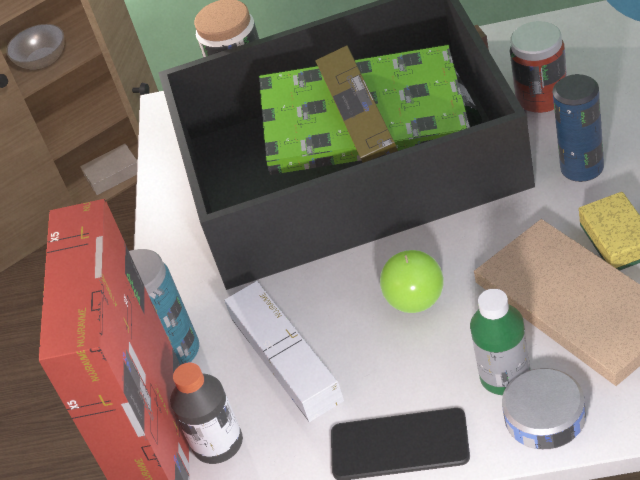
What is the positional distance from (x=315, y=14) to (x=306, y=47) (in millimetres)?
272

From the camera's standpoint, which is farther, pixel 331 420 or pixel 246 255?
pixel 246 255

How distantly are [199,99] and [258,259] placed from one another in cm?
29.2

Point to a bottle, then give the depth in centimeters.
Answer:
(205,415), 139.2 centimeters

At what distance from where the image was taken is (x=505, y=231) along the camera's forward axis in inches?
62.97

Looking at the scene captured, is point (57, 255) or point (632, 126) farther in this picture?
point (632, 126)

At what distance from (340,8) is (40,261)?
3.718 feet

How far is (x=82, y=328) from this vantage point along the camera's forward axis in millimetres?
1212

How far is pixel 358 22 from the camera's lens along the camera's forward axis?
1764 mm

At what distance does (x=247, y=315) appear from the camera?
1541mm

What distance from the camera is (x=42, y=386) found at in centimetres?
263.0

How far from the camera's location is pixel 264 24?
203.5 centimetres

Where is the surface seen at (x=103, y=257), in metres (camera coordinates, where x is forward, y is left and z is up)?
(1.272, 0.207, -0.017)

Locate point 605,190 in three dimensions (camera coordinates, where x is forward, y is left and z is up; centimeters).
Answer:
(161.2, -34.5, 6.0)

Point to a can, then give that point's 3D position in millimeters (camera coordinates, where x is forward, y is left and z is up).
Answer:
[578, 127], at (1559, -302, 132)

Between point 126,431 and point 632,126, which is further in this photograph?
point 632,126

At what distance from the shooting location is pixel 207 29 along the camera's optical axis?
5.765ft

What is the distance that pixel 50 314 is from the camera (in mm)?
1232

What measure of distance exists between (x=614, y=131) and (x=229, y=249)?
50.9cm
